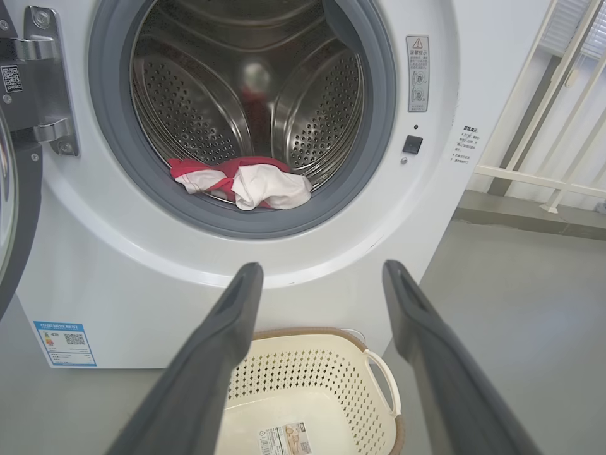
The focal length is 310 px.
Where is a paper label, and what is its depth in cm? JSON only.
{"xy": [288, 436], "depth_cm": 52.3}
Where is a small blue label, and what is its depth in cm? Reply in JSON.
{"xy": [64, 339], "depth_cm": 47.2}
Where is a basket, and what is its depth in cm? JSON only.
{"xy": [308, 406], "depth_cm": 57.2}
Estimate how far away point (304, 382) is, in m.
0.59
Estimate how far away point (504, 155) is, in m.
1.49
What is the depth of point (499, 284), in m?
1.08
